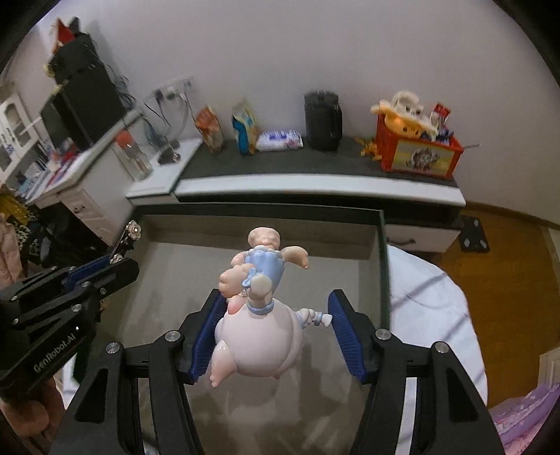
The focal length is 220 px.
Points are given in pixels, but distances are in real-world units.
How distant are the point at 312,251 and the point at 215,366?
0.159m

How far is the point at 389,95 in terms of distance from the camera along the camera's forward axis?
64.8 centimetres

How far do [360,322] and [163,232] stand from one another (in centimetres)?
25.7

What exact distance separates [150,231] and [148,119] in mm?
1022

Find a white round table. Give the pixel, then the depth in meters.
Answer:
[437,315], 0.156 meters

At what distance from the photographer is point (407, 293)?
0.581ft

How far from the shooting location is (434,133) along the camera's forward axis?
50.4 cm

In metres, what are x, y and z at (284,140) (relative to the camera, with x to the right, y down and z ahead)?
(0.034, -0.421, 0.851)

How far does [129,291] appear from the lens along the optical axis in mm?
220

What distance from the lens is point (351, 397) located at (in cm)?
13.5

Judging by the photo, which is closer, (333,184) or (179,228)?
(179,228)

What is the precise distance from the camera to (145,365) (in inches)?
2.37

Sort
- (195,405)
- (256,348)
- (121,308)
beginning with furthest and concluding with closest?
(121,308), (195,405), (256,348)

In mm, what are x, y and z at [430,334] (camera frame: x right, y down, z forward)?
(143, 87, 148)

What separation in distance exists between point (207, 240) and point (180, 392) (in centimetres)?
20.5

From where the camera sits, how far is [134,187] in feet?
2.829

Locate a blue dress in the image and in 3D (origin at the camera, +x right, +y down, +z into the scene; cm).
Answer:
(267, 264), at (-0.4, 1.2, 10.6)

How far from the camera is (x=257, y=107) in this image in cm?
82.0

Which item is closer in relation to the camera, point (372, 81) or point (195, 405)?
point (195, 405)
